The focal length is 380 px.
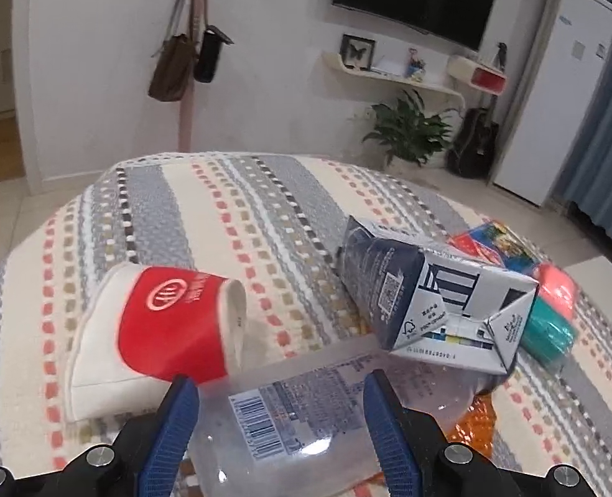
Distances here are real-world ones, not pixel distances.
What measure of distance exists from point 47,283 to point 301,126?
1857 millimetres

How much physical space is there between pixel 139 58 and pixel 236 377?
5.367ft

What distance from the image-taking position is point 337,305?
0.23m

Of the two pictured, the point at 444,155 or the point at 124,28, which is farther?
the point at 444,155

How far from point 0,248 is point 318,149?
5.379ft

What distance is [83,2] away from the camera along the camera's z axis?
1104 mm

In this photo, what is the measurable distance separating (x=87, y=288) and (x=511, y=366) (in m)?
0.22

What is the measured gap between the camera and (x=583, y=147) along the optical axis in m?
2.33

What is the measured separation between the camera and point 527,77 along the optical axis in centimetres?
223.8

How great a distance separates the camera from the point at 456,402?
0.478ft

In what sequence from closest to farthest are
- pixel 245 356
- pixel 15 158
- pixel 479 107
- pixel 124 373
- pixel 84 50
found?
pixel 124 373, pixel 245 356, pixel 84 50, pixel 15 158, pixel 479 107

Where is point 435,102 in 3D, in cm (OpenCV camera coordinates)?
(81.1, -92.3, 219.3)

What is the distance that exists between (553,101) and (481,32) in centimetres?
70.6

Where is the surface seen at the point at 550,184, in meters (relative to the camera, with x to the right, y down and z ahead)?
(1.800, -0.511, 2.396)

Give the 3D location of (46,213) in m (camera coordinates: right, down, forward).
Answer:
(-1.132, -0.181, 1.415)

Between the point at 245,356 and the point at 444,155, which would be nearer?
the point at 245,356

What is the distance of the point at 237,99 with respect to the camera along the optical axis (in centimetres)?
168.5

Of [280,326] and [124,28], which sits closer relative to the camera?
[280,326]

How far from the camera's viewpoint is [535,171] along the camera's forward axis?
7.897ft

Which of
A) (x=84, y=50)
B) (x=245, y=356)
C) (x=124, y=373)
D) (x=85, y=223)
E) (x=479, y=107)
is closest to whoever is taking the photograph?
(x=124, y=373)

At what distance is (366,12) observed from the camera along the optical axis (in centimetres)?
160.1

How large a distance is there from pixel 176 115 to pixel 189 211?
1529 millimetres

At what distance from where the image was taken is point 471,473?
66 mm
